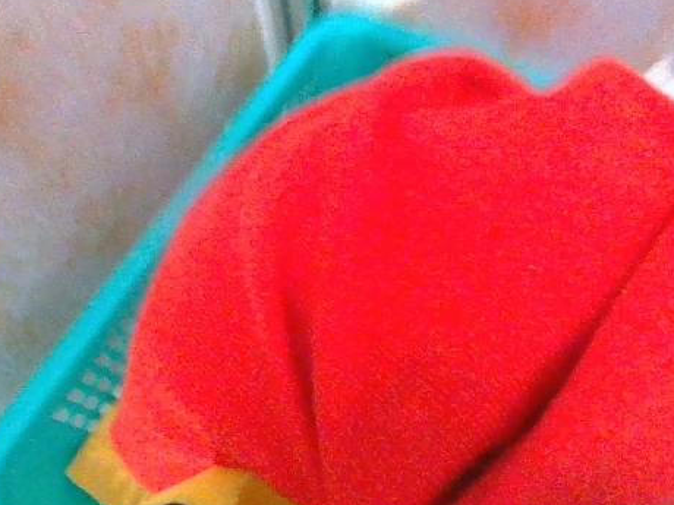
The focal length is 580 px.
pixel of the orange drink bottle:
No orange drink bottle visible.
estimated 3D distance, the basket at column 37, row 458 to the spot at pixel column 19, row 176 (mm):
138
